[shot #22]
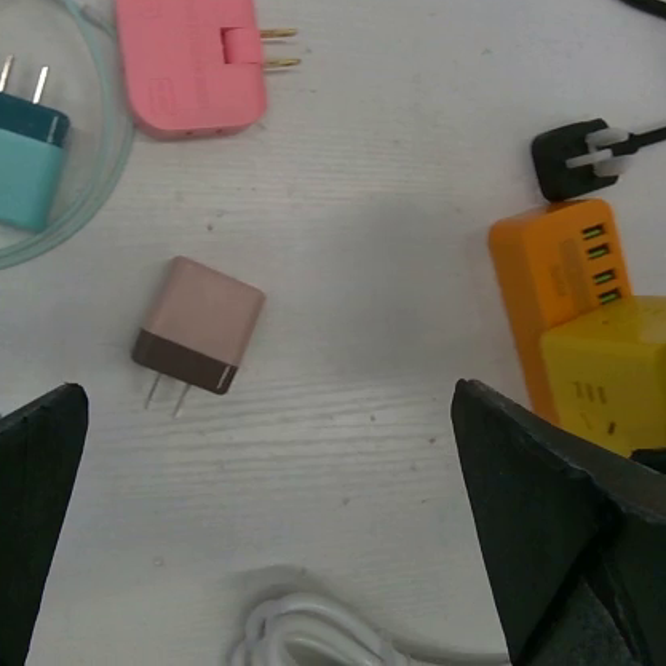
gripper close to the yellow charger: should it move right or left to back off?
Left.
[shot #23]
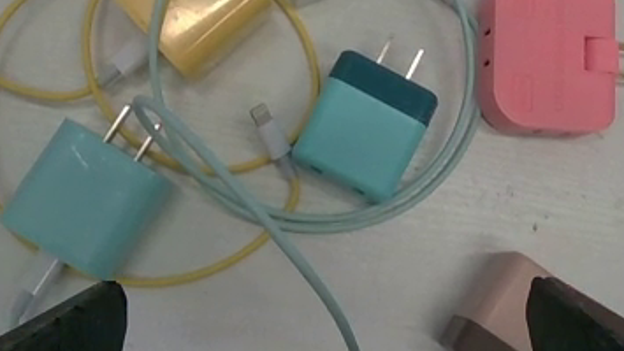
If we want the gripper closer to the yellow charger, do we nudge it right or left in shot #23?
Left.
